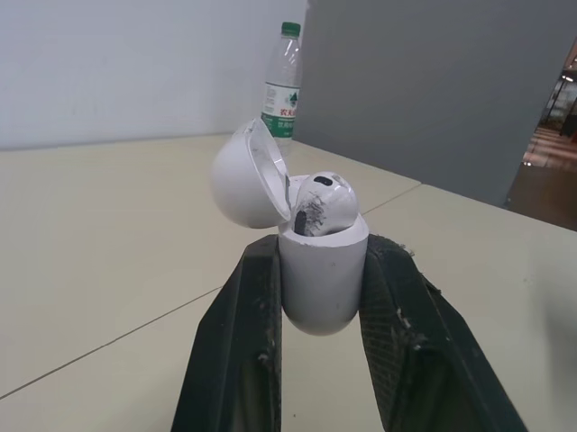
(1) the lid, width
Use cm. No need to be exact. Leave out the unit.
Solution: 2
(2) What depth would a depth sensor at the camera report for the earbud case (cm)? No need to be exact. Leave out the unit.
Solution: 8
(3) please estimate depth for the lid
Use cm. No need to be exact. Leave out the unit.
Solution: 7
